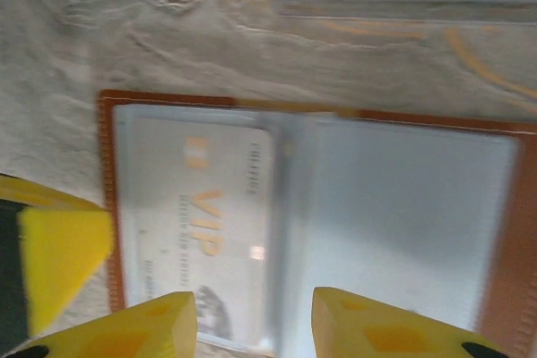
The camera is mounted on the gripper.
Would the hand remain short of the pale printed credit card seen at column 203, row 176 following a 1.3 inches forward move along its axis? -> yes
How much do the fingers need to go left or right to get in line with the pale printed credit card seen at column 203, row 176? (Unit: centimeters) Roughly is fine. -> left 2 centimeters
